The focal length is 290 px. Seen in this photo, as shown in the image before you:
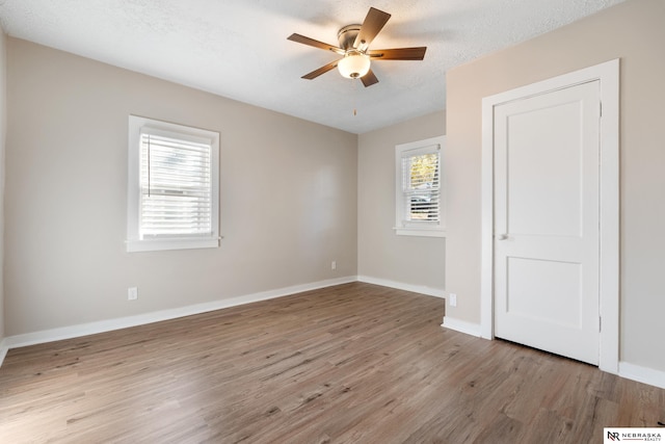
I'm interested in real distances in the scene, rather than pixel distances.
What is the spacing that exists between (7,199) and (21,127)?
0.65m

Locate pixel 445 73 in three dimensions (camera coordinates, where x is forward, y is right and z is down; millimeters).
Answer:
(3225, 1238, -1631)

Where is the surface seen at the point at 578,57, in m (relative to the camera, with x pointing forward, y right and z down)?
(2.37, 1.98, -1.32)

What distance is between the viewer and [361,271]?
559cm

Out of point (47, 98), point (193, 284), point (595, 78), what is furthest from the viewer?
point (193, 284)

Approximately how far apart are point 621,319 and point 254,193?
3990mm

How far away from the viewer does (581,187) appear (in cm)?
235

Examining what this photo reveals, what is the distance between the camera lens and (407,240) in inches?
191

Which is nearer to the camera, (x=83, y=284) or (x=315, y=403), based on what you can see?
(x=315, y=403)

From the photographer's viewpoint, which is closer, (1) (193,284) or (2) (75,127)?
(2) (75,127)

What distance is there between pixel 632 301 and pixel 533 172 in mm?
1185

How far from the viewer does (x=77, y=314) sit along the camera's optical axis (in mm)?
2900

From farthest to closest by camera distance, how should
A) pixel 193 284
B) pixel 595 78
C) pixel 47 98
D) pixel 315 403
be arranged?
1. pixel 193 284
2. pixel 47 98
3. pixel 595 78
4. pixel 315 403

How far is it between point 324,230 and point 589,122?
11.9 feet

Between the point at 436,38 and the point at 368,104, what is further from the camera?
the point at 368,104

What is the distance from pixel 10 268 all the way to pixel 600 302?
4.92 meters

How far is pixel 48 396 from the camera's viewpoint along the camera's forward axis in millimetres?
1926

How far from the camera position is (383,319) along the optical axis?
134 inches

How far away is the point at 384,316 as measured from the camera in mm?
3506

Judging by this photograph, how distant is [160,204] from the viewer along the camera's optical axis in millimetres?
3350

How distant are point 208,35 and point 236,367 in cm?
280

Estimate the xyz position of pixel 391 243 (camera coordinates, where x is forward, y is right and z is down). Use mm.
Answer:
(5074, 1014, 377)

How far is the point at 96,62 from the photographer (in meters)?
2.99
